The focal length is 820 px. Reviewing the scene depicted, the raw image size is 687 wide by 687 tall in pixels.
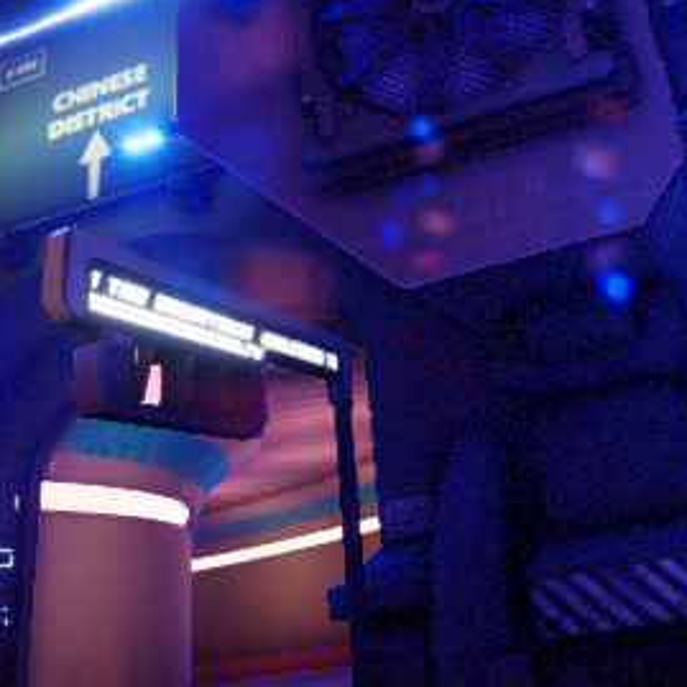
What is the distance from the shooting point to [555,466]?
1207cm

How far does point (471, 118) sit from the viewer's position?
374 inches

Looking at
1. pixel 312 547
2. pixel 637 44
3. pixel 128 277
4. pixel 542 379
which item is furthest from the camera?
pixel 312 547

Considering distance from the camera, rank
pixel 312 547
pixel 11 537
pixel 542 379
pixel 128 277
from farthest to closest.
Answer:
1. pixel 312 547
2. pixel 11 537
3. pixel 542 379
4. pixel 128 277

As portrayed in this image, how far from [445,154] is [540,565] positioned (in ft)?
19.2

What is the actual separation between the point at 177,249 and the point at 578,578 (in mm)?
12763

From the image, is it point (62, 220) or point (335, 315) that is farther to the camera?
point (335, 315)

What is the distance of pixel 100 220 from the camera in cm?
2059

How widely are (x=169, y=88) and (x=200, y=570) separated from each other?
54.8m

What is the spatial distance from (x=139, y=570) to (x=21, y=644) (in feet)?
22.8

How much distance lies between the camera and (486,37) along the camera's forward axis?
9687 millimetres

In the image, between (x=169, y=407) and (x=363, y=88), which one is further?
(x=363, y=88)

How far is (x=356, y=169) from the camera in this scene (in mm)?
10327

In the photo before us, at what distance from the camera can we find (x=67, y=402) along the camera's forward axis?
85.9ft

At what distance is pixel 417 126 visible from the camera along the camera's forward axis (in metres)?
9.74

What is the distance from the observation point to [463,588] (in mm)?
12994

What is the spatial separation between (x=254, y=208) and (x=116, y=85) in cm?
523

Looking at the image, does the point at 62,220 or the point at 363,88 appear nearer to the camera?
the point at 363,88

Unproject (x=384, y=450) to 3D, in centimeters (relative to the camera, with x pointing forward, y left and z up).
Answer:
(1582, -88, -186)

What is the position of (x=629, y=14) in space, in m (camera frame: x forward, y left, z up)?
(9.64, -3.70, 4.28)

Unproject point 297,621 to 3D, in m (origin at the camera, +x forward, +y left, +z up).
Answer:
(62.82, 2.39, -18.55)

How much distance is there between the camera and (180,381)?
8.97 meters

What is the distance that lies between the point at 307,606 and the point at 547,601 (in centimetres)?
5277
